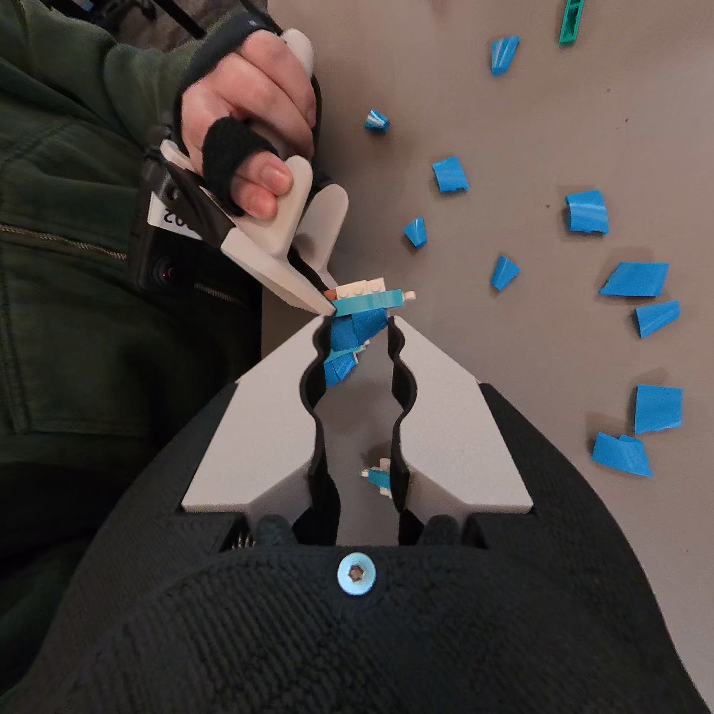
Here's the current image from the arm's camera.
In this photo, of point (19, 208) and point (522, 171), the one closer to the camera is point (522, 171).
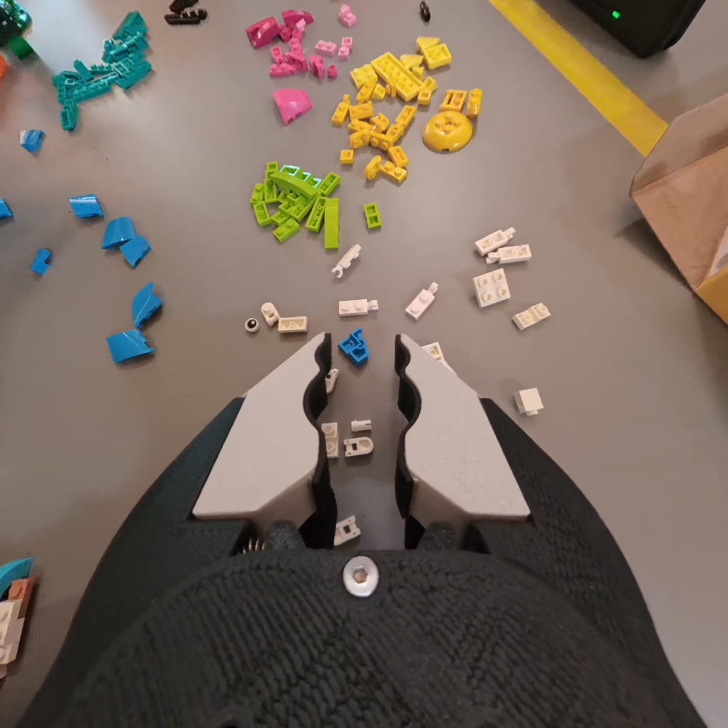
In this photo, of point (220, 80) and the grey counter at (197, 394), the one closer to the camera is the grey counter at (197, 394).
